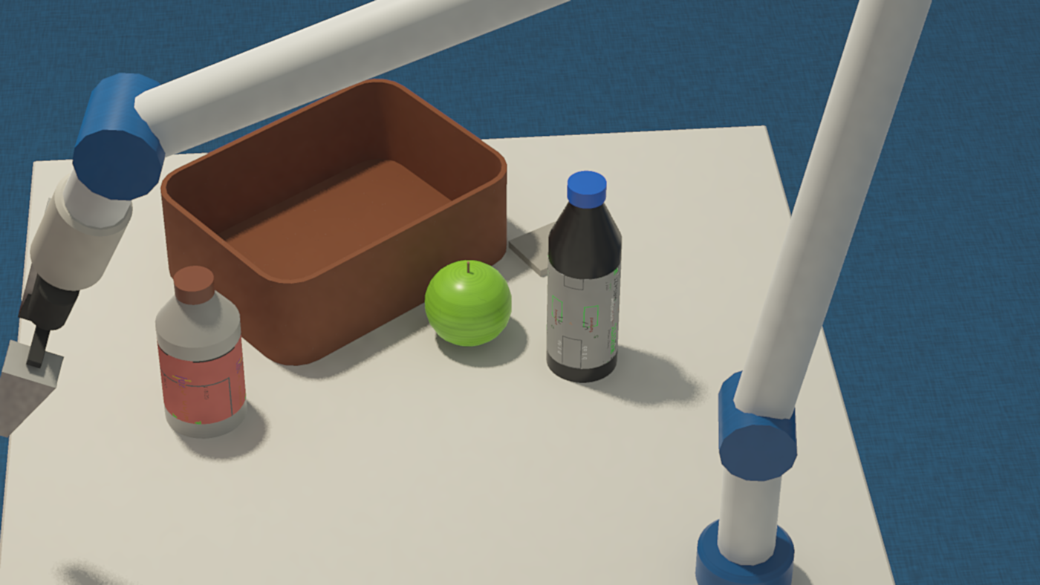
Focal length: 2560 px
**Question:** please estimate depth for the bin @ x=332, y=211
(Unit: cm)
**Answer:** 217

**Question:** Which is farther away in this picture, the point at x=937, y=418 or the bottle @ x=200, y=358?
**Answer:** point at x=937, y=418

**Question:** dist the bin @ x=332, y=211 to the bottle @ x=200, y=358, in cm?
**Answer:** 30

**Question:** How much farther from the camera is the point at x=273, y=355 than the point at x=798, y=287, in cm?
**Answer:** 38

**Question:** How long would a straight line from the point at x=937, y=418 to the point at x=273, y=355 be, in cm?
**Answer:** 132

